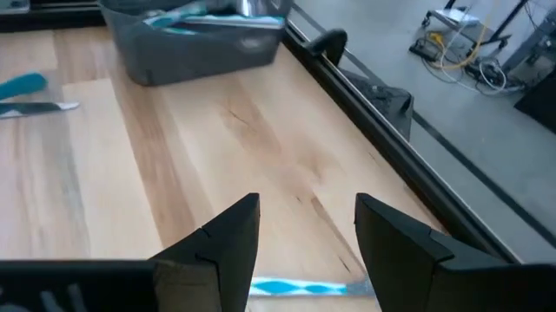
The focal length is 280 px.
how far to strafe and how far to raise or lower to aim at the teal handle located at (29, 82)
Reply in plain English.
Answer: To face the teal handle located at (29, 82) head-on, the hand should translate 24.7 centimetres left and 2.9 centimetres up.
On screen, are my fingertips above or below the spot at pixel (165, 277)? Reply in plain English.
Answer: The fingertips appear above the spot at pixel (165, 277) in the shot.
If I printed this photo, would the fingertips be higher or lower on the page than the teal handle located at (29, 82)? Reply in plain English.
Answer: The fingertips are lower in the photo.
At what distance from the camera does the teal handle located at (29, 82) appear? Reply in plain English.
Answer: The photo places the teal handle located at (29, 82) at a depth of 26.0 centimetres.
